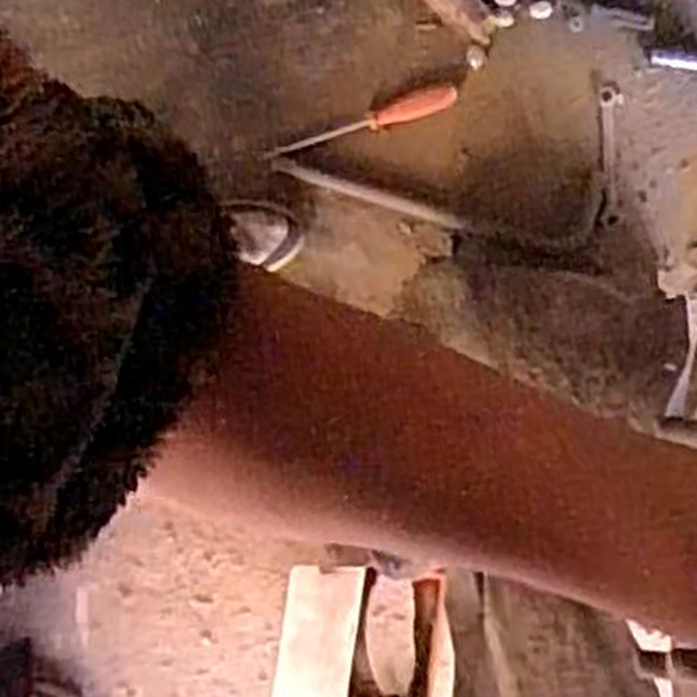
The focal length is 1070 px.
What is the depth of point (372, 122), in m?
1.413
